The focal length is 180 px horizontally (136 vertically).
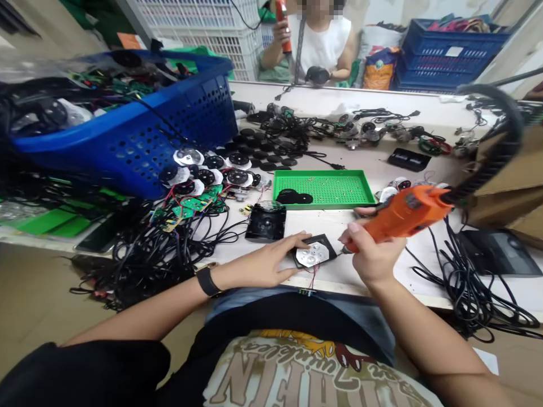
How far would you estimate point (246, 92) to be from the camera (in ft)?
3.064

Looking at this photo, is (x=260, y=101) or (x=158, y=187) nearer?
(x=158, y=187)

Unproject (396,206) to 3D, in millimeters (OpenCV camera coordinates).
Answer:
(118, 4, 155)

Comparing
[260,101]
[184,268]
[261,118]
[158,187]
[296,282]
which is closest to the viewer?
[296,282]

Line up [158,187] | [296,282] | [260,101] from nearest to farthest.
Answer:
[296,282] < [158,187] < [260,101]

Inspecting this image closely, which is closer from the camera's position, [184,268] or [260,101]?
[184,268]

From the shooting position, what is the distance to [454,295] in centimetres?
26.0

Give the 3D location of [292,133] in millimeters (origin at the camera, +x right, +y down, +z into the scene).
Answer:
(77, -329, 644)

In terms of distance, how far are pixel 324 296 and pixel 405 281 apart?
189 millimetres

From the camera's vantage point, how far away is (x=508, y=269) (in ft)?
0.828

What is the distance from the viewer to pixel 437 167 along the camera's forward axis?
1.464 feet

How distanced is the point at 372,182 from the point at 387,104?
651mm

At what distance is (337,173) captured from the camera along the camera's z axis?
49.8cm

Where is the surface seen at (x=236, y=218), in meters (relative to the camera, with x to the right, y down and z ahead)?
(-0.079, 0.046, 0.445)

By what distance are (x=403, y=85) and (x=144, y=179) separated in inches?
94.54

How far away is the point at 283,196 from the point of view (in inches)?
18.07

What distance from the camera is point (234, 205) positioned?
0.475 m

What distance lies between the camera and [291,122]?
2.185ft

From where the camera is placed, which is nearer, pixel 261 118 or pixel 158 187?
pixel 158 187

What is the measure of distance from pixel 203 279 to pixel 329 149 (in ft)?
1.871

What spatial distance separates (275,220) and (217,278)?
0.613 ft

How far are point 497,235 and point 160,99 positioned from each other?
0.707 m

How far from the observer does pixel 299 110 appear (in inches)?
31.33
